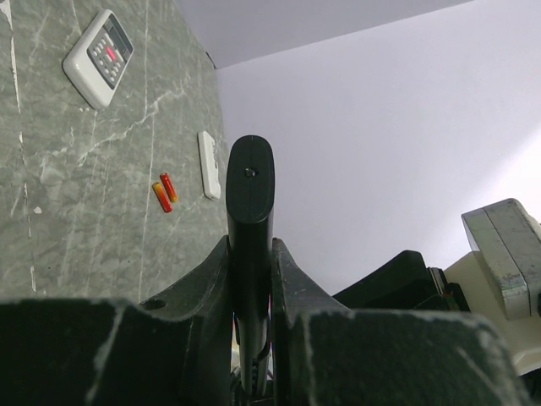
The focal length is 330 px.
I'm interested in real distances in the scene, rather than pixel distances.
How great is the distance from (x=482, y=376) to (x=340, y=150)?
0.843 m

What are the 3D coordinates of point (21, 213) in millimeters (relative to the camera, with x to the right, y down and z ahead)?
(-178, 6, 235)

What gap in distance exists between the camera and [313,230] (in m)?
0.835

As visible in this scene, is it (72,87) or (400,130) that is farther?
(400,130)

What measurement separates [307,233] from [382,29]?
0.568 m

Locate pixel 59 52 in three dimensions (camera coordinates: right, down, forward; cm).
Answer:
(-19.7, -14.4, 30.7)

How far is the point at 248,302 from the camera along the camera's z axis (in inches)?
4.58

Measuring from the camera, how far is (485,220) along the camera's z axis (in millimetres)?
144

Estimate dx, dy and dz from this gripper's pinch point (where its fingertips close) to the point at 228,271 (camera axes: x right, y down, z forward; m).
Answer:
(-0.007, 0.003, -0.046)

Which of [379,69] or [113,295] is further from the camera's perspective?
[379,69]

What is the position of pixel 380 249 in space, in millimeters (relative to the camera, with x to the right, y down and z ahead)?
(271, 109, 803)

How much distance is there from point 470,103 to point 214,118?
24.56 inches

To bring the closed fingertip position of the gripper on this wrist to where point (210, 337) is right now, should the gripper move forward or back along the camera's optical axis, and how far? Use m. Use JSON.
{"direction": "back", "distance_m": 0.079}

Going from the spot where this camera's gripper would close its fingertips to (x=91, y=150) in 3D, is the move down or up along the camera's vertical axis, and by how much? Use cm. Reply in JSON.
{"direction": "up", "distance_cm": 7.1}

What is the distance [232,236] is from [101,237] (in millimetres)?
266

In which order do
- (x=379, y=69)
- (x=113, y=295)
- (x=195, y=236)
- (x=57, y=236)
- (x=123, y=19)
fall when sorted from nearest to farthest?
(x=57, y=236)
(x=113, y=295)
(x=123, y=19)
(x=195, y=236)
(x=379, y=69)

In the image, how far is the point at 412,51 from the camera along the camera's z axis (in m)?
0.838

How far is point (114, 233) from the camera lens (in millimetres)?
334

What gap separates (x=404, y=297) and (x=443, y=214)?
689 mm

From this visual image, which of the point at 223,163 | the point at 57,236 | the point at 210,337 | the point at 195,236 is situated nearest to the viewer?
the point at 210,337

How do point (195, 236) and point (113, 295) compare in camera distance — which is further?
point (195, 236)

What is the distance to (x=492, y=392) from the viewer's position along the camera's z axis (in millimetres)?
29

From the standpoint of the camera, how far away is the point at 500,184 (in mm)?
773

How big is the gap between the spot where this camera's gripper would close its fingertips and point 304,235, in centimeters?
69.7

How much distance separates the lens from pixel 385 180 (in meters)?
0.817

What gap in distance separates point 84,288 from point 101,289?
0.019 meters

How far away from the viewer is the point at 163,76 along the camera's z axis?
53.7 centimetres
